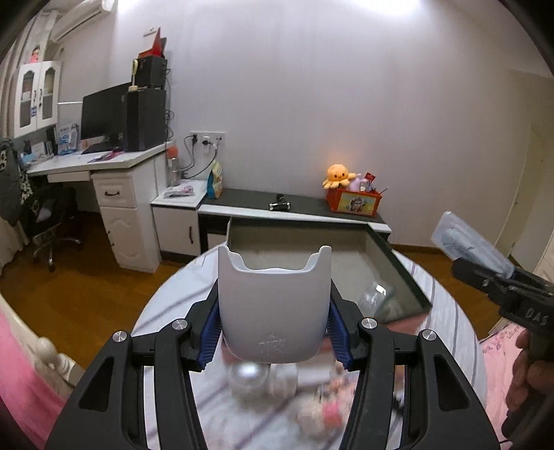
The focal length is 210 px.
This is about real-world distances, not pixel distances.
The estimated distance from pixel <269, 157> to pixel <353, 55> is 0.94 m.
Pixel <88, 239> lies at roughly 1.34 m from the camera.
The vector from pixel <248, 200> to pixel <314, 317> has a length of 1.26 m.
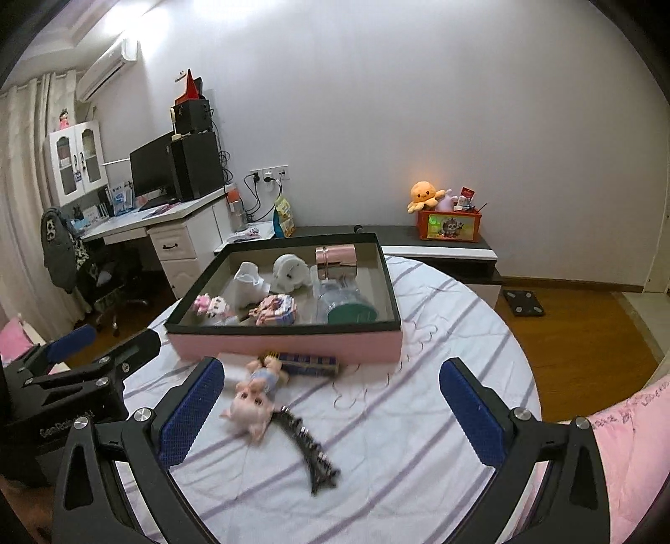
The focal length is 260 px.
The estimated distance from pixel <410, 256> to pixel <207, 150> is 1.25 m.
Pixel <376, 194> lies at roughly 1.38 m from the camera.
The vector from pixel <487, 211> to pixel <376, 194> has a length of 0.69 m.
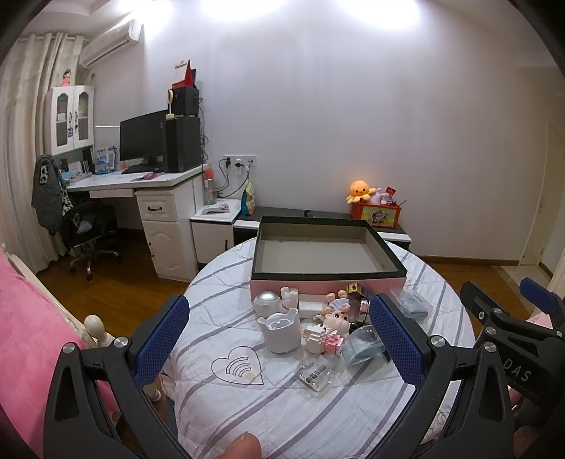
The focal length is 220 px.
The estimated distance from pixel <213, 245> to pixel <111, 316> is 0.89 m.
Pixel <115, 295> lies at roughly 1.21 m from the camera.
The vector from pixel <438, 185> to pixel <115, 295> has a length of 2.65 m.
